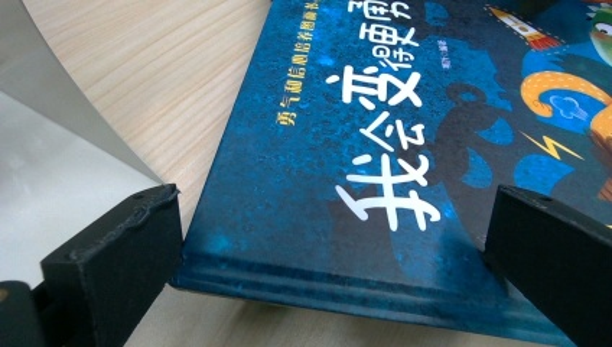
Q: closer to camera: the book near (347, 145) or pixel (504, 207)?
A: Pixel (504, 207)
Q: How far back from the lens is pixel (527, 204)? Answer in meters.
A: 0.072 m
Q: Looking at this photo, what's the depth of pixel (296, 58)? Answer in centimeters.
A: 13.9 cm
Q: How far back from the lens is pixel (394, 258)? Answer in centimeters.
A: 8.6 cm
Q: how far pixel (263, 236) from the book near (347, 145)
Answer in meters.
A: 0.041 m
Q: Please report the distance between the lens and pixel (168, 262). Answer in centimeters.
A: 7.8 cm
